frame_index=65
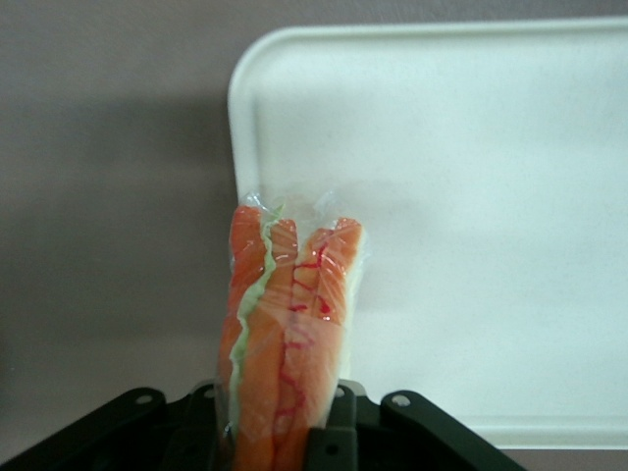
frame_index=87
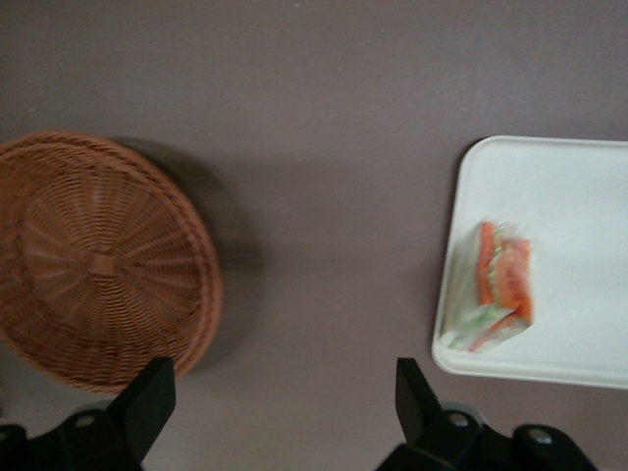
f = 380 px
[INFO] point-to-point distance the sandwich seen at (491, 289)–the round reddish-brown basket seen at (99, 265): 424 mm
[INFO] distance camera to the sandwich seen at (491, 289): 355 mm
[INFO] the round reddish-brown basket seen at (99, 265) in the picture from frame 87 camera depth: 440 mm
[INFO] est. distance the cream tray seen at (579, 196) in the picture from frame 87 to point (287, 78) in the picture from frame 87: 313 mm
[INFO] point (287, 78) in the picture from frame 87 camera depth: 372 mm
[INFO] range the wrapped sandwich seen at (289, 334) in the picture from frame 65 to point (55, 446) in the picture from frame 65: 64 mm
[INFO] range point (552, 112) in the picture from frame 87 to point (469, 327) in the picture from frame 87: 233 mm
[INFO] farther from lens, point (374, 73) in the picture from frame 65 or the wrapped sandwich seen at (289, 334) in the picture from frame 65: point (374, 73) in the picture from frame 65
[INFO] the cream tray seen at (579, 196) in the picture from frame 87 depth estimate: 377 mm
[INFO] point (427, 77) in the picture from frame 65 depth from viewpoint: 186 mm
